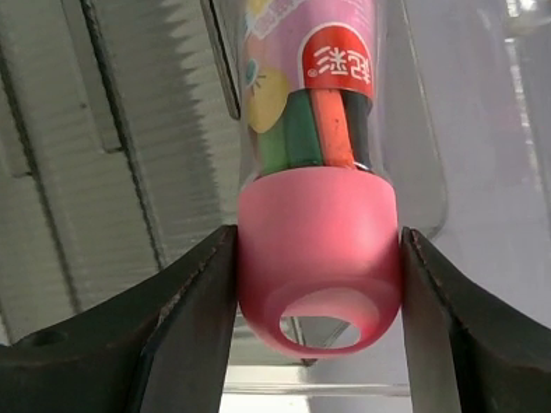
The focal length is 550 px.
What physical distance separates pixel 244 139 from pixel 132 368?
0.300 feet

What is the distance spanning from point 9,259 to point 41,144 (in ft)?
0.184

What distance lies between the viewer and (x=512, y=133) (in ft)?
1.022

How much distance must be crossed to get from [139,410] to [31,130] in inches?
6.30

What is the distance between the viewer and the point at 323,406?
0.490 m

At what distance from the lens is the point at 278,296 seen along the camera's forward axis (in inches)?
4.88

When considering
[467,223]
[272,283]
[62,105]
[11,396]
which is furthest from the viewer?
[467,223]

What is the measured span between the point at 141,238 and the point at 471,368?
0.147 meters

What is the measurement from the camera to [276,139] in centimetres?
14.0

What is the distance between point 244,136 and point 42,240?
10.8 cm

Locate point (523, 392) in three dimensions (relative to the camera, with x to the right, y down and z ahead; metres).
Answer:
(0.023, 0.017, 0.048)

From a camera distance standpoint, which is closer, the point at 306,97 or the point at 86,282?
the point at 306,97

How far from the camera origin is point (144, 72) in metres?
0.179

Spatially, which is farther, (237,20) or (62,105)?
(62,105)

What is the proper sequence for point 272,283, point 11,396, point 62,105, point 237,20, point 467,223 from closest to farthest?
1. point 11,396
2. point 272,283
3. point 237,20
4. point 62,105
5. point 467,223

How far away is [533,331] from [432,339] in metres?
0.018

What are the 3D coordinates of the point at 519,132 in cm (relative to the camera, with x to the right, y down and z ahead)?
(14.6, -4.4, 31.1)

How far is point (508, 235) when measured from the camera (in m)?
0.343

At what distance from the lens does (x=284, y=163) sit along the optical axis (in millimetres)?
136

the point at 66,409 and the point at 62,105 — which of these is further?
the point at 62,105

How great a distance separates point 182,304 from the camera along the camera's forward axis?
0.319 ft

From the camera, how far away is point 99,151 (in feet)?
0.638

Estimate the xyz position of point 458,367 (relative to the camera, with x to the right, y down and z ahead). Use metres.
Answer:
(0.024, 0.021, 0.071)
